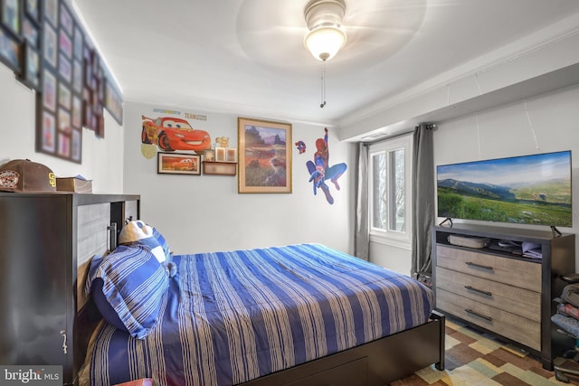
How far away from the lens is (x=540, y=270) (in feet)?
6.28

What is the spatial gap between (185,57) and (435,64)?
2.33 m

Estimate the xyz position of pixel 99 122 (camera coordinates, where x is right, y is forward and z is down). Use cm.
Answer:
(-164, 216, -61)

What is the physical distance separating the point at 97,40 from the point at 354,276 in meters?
2.78

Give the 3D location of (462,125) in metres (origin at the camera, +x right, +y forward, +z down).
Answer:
(2.00, 2.89, -0.78)

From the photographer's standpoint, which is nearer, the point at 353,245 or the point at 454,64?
the point at 454,64

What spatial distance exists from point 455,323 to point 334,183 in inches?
97.5

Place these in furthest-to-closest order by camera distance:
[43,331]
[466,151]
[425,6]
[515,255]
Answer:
[466,151] > [515,255] > [425,6] > [43,331]

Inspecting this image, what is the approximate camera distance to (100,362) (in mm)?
1035

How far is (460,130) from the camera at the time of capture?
292 centimetres

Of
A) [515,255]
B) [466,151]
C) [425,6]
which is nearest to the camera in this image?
[425,6]

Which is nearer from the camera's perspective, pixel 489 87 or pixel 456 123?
pixel 489 87

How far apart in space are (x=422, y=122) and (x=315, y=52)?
77.7 inches

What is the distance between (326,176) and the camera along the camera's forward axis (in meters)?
4.23

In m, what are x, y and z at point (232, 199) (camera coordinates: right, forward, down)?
(-0.82, 3.55, 0.09)

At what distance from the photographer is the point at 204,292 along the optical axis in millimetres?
1645

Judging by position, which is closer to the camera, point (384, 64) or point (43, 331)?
point (43, 331)

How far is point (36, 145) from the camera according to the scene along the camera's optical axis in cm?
128

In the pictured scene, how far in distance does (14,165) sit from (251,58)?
72.9 inches

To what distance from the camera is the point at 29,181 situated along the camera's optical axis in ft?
3.35

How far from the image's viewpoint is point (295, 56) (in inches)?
87.9

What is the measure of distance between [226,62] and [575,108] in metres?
3.01

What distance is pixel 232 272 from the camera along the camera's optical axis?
209 cm
